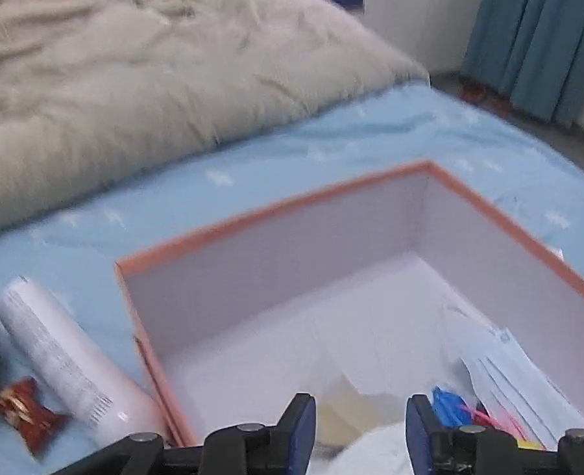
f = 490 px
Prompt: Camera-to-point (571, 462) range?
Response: Point (571, 462) appears at a camera distance of 0.074 m.

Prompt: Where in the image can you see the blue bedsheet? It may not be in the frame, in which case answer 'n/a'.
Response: (493, 145)

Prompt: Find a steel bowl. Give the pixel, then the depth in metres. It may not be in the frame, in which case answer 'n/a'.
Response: n/a

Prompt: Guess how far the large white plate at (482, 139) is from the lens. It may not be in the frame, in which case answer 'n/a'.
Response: n/a

